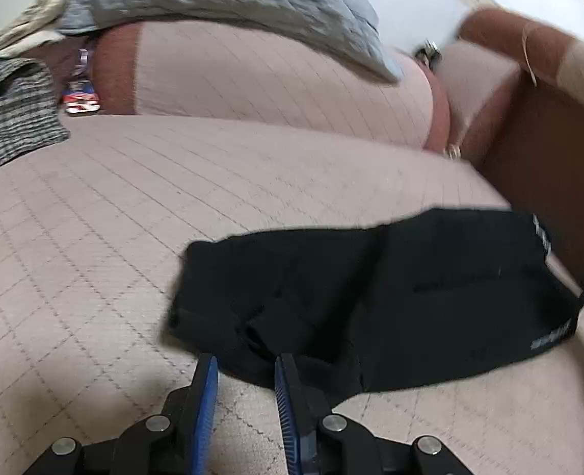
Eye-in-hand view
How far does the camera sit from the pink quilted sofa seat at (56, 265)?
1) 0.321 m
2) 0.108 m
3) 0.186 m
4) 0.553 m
3

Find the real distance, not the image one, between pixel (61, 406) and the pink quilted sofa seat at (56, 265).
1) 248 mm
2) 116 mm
2

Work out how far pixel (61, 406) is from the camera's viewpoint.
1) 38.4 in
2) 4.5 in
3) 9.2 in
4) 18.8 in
2

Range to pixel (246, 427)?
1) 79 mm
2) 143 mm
2

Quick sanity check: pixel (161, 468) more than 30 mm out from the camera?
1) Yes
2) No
1

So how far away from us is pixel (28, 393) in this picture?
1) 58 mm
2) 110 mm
2

